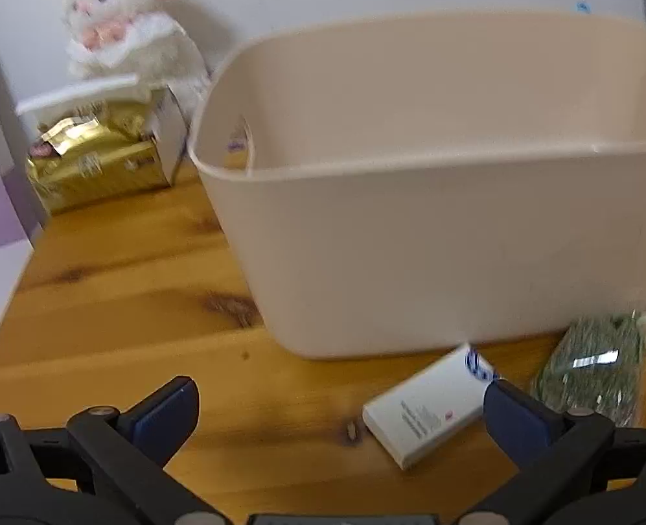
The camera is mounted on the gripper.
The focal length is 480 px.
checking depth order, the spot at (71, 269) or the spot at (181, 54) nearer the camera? spot at (71, 269)
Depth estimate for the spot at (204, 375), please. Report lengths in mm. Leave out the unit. 246
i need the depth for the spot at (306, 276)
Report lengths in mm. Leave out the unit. 188
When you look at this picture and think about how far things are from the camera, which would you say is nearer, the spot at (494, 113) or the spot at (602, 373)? spot at (602, 373)
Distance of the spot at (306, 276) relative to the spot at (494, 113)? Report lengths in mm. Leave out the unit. 232
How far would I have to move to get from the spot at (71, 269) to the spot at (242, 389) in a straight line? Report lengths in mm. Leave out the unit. 193
